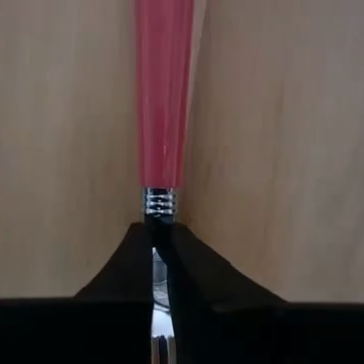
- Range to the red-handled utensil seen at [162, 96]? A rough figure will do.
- roughly 101 millimetres
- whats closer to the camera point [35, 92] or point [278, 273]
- point [35, 92]
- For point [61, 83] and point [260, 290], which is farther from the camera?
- point [61, 83]
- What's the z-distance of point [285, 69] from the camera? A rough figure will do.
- roughly 122 millimetres
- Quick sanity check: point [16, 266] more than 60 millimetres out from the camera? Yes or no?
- yes
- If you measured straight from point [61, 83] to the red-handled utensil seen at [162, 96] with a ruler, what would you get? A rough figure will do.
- roughly 34 millimetres
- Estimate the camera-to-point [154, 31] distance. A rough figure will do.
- roughly 96 millimetres
